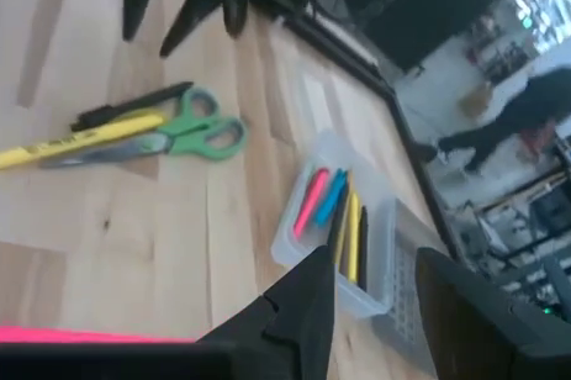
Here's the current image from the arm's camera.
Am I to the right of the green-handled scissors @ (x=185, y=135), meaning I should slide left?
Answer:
Yes
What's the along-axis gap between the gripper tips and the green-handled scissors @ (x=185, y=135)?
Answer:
25.2 cm
